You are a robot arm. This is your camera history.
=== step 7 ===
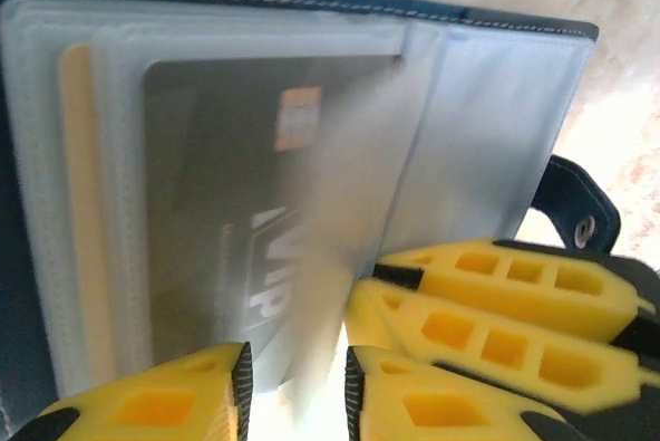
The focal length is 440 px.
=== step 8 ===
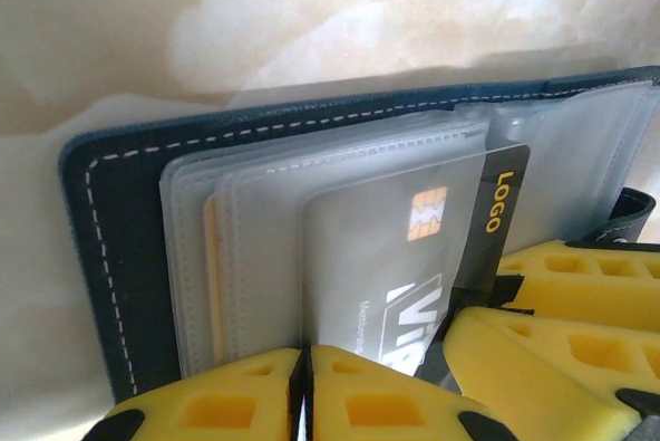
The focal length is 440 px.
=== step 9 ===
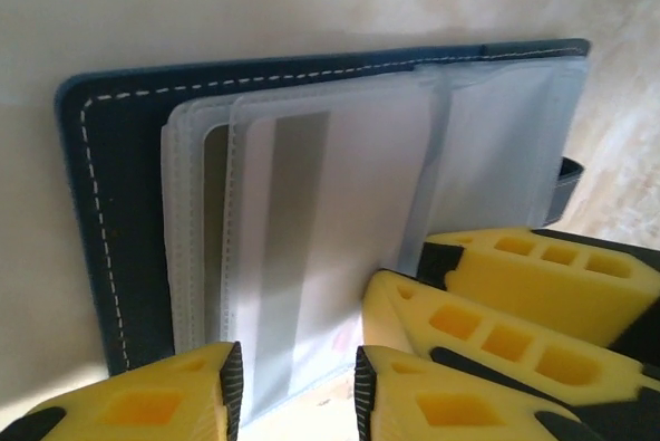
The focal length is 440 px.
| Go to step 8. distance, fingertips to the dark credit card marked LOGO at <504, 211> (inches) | 2 |
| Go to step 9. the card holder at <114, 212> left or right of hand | left |
